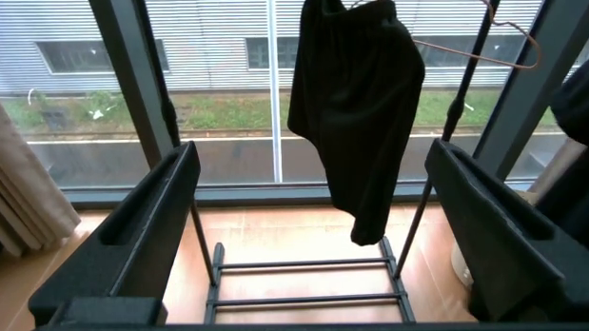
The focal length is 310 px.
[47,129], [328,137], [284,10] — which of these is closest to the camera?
[328,137]

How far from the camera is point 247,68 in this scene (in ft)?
4.470

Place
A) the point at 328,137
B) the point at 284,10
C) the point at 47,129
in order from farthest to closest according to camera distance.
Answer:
the point at 47,129 > the point at 284,10 > the point at 328,137

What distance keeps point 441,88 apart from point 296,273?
3.470ft

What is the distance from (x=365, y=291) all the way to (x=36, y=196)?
148.6 centimetres

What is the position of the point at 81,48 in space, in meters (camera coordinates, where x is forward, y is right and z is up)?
(1.227, -0.860, 0.475)

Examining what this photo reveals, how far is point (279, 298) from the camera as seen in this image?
51.11 inches

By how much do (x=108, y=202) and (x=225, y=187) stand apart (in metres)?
0.618

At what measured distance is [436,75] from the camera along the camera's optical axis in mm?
1347

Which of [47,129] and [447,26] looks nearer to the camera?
[447,26]

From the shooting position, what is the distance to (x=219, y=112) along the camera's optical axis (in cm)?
151.8

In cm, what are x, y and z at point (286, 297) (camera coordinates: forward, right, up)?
(130.2, -3.1, -55.6)

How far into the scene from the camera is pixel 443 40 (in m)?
1.238

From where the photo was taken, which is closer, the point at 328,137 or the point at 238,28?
the point at 328,137

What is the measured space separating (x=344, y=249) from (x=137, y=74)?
1.153 meters

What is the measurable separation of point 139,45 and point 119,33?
87mm

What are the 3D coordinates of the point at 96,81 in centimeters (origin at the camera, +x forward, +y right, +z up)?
(132.2, -85.8, 36.6)

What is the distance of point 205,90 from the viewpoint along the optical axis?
4.746 ft

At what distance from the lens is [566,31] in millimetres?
1132

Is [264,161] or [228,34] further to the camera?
[264,161]

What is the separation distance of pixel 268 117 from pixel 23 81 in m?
1.077

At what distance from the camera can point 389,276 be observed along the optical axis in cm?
135.5

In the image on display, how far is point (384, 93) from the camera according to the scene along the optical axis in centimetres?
63.2
